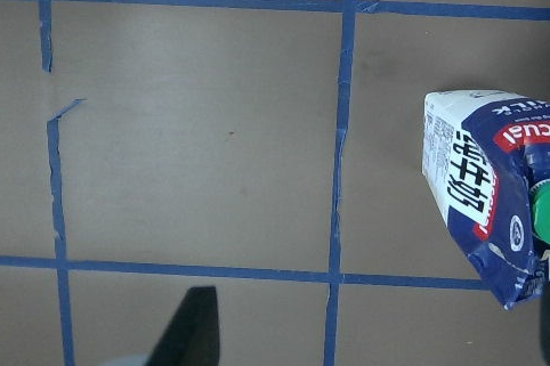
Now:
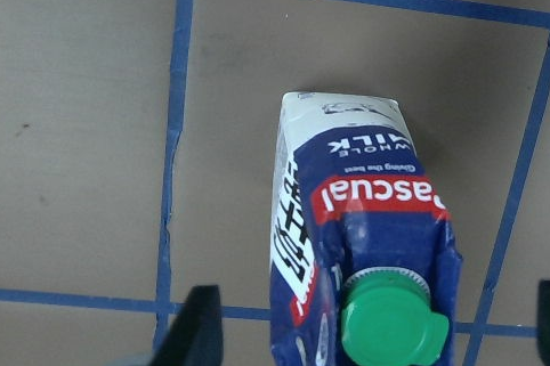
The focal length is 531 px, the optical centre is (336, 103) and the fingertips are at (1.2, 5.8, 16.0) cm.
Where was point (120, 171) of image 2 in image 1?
[301, 165]
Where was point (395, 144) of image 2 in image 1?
[544, 104]
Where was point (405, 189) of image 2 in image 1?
out of view
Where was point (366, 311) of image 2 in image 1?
out of view
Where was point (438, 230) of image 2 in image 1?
out of view
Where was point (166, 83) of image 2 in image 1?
[335, 93]
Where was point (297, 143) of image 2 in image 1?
[461, 117]
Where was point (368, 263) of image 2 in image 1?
[543, 176]
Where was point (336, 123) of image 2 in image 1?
[489, 100]
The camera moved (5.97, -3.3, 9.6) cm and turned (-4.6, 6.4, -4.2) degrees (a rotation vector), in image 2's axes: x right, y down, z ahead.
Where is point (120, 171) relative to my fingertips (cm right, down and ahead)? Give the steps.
In image 1: (301, 165)
Lens distortion: small
Without the rotation = (301, 165) rotated by (4.6, -6.4, 4.2) degrees = (238, 118)
Shift in x = 238 - 120 = 118 px
Pixels from centre = 238 - 336 = -98 px
Depth = (focal length · move right - pixels from centre · move ahead) / shift = (531 · 5.97 - (-98) · 9.6) / 118 = (3170.07 - (-940.8)) / 118 = 4110.87 / 118 = 34.8 cm
Right of the camera = (x - centre x) · depth / focal length = (120 - 336) · 34.8 / 531 = -14.2 cm
Down from the camera = (y - centre y) · depth / focal length = (171 - 103) · 34.8 / 531 = 4.5 cm
Offset = (right, down, depth) - fingertips = (-14.2, 4.5, 34.8) - (1.2, 5.8, 16.0) = (-15.4, -1.3, 18.8) cm
Would closing now pinch that exact spot? no
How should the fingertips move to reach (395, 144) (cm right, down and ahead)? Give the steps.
In image 1: (544, 104)
Lens distortion: small
Without the rotation = (544, 104) rotated by (4.6, -6.4, 4.2) degrees = (479, 75)
Shift in x = 479 - 395 = 84 px
Pixels from centre = 479 - 336 = 143 px
Depth = (focal length · move right - pixels from centre · move ahead) / shift = (531 · 5.97 - 143 · 9.6) / 84 = (3170.07 - 1372.8) / 84 = 1797.27 / 84 = 21.4 cm
Right of the camera = (x - centre x) · depth / focal length = (395 - 336) · 21.4 / 531 = 2.4 cm
Down from the camera = (y - centre y) · depth / focal length = (144 - 103) · 21.4 / 531 = 1.7 cm
Offset = (right, down, depth) - fingertips = (2.4, 1.7, 21.4) - (1.2, 5.8, 16.0) = (1.2, -4.1, 5.4) cm
Would closing now pinch that exact spot? no
